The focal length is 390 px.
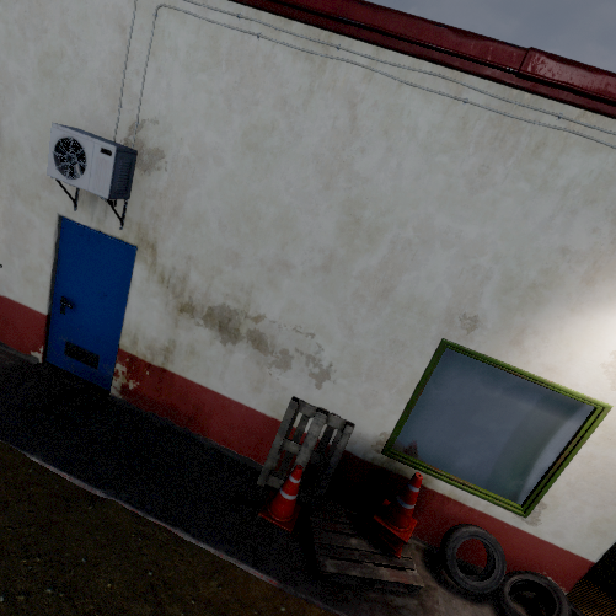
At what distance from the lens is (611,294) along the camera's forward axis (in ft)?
12.6

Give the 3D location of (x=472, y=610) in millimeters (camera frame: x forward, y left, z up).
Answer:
(4257, -1784, -3306)

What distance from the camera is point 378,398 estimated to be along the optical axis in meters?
4.53

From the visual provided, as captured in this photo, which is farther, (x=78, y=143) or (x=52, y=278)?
(x=52, y=278)

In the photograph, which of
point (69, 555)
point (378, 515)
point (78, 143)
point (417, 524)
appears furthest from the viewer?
point (417, 524)

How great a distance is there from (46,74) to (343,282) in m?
4.02

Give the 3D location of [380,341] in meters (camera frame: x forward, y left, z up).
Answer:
(4.35, -0.78, -0.37)

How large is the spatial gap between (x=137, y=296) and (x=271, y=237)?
191 cm

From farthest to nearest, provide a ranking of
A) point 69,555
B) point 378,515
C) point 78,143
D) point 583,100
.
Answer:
point 378,515, point 78,143, point 583,100, point 69,555

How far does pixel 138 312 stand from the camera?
486 centimetres

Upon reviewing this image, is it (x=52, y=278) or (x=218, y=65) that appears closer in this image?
(x=218, y=65)

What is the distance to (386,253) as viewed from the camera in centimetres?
411

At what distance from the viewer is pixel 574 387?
4093mm

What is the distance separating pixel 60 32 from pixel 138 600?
5.64 m

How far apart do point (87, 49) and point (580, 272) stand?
17.8 ft

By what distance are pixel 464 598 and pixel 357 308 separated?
3460 millimetres

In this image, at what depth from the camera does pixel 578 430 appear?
4.22 meters

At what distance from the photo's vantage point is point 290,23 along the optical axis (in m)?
3.77

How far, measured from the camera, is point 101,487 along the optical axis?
12.9 feet

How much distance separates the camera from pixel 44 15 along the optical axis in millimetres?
4163

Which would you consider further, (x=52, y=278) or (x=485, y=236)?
(x=52, y=278)

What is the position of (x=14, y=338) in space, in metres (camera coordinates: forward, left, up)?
(5.37, 4.23, -0.45)

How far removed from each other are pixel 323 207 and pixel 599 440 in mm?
3701
